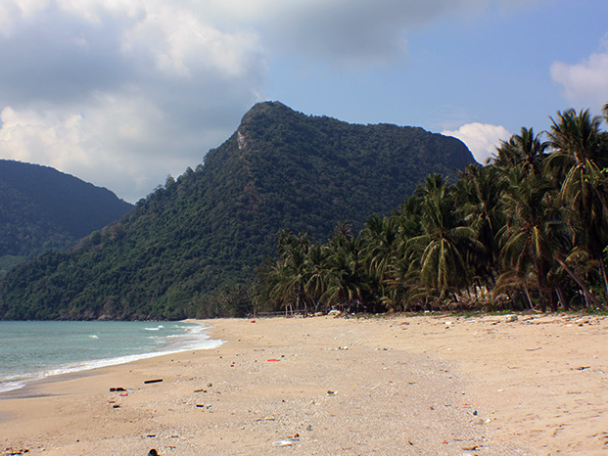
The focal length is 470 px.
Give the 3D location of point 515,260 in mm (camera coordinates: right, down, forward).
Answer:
(12131, 1892, 27823)

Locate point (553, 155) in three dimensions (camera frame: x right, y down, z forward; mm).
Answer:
(12903, -3771, 25148)

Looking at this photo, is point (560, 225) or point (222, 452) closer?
point (222, 452)

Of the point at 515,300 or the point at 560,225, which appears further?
the point at 515,300

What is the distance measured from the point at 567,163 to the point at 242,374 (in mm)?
20885

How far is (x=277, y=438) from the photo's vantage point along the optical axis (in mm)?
5864

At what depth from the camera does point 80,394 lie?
33.9 ft

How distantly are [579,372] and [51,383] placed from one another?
12867 millimetres

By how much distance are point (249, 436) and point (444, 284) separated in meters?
28.4

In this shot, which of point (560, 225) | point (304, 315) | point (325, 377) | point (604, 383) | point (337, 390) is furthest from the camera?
point (304, 315)

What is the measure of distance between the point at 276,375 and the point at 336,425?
560 cm

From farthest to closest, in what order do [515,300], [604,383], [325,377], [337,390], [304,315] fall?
1. [304,315]
2. [515,300]
3. [325,377]
4. [337,390]
5. [604,383]

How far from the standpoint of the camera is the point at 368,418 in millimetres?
6772

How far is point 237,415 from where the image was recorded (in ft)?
24.2

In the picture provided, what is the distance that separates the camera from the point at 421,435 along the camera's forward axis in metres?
5.71

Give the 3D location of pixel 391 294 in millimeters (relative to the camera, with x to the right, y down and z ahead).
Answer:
(9106, 6943, 50183)

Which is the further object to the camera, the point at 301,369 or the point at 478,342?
the point at 478,342

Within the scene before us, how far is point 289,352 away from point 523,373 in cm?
1007

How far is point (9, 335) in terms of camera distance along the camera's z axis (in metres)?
50.7

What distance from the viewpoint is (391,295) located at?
50309 mm

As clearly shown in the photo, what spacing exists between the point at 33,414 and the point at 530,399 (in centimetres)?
830

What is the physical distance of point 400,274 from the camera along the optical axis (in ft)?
144

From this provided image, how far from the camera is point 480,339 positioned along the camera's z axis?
1684 cm
